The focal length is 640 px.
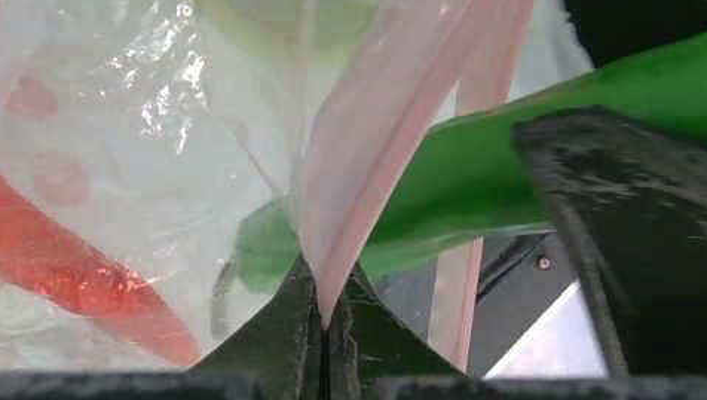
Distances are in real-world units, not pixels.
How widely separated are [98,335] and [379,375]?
300mm

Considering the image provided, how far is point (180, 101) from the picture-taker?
1.151ft

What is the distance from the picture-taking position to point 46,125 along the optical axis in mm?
320

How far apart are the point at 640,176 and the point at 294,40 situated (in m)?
0.294

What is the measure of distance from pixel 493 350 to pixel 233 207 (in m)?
0.255

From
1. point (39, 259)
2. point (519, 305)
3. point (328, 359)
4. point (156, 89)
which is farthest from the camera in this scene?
point (519, 305)

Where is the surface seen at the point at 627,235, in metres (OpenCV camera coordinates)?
(0.043, 0.006, 0.101)

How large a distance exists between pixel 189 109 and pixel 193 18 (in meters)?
0.050

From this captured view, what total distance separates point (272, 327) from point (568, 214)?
0.050 metres

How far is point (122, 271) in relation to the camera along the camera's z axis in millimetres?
342

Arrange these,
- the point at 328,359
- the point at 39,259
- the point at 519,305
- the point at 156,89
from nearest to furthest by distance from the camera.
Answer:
1. the point at 328,359
2. the point at 39,259
3. the point at 156,89
4. the point at 519,305

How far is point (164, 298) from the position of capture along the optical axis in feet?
1.167

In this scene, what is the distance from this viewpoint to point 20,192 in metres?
0.314

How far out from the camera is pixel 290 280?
11.9cm

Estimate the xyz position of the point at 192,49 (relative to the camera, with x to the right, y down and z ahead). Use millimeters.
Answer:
(-90, -83, 350)

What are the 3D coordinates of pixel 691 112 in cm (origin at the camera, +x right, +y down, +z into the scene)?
(4.8, -1.2, 9.1)

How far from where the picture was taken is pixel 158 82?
345 mm

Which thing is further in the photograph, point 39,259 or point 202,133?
point 202,133

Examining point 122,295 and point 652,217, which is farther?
point 122,295

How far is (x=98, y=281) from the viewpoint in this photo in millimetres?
335

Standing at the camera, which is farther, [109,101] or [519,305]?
[519,305]

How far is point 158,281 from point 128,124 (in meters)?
0.088

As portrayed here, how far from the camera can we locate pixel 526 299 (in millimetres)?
526
